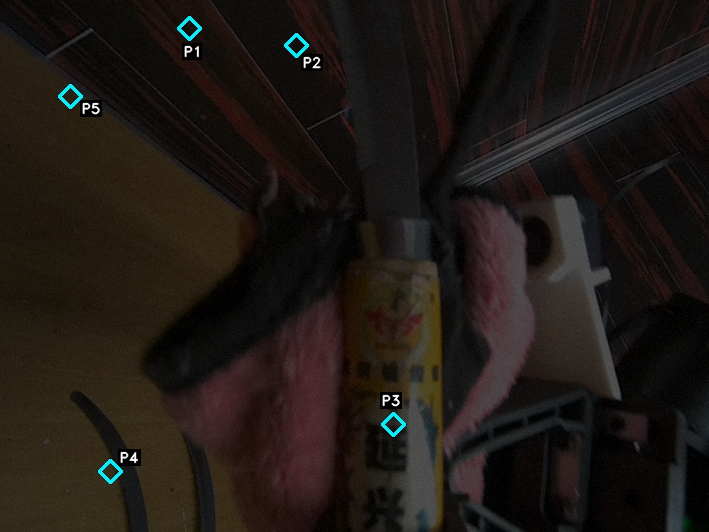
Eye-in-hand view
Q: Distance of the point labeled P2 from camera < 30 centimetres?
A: No.
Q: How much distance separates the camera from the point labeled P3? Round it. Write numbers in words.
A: Seven centimetres.
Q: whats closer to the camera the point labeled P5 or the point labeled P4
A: The point labeled P4.
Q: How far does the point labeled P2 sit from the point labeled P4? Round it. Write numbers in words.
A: Forty-four centimetres.
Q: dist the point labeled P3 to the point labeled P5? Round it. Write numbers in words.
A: Forty-nine centimetres.
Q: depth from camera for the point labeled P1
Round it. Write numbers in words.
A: Forty-four centimetres.
